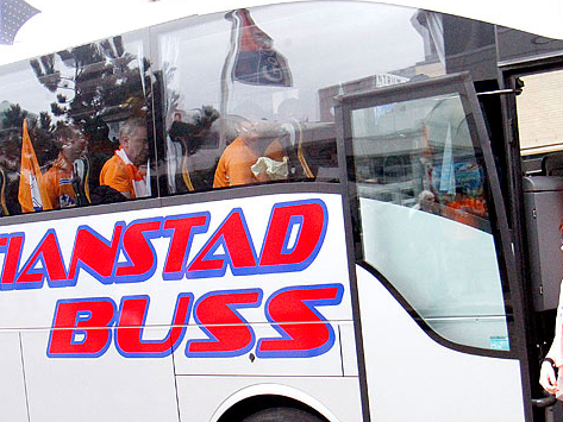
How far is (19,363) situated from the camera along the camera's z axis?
7.05 m

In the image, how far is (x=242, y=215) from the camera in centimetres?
571

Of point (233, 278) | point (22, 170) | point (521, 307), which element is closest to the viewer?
point (521, 307)

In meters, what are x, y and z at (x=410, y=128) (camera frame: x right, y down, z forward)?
(0.66, -0.42, 5.12)

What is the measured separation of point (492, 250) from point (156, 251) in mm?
2222

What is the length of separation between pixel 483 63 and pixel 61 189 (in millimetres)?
3099

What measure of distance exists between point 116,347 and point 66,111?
5.36 ft

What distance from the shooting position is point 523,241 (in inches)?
192

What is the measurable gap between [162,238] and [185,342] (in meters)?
0.65

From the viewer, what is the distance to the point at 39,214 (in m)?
6.83

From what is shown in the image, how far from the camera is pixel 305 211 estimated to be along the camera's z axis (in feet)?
17.9

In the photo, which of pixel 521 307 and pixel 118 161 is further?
pixel 118 161

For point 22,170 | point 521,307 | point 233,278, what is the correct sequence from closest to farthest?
point 521,307 → point 233,278 → point 22,170

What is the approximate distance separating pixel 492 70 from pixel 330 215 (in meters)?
1.15

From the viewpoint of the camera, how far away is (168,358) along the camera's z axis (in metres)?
6.14

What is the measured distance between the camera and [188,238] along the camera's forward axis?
5.98 m

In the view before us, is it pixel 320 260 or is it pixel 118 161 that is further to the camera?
pixel 118 161

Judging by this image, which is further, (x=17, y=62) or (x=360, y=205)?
(x=17, y=62)

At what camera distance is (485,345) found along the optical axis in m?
4.84

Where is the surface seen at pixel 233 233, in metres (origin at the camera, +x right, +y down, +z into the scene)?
(-0.27, 0.13, 5.76)

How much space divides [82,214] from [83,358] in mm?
959

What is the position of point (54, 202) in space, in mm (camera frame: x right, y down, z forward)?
(-1518, -53, 6745)

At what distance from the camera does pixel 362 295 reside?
205 inches
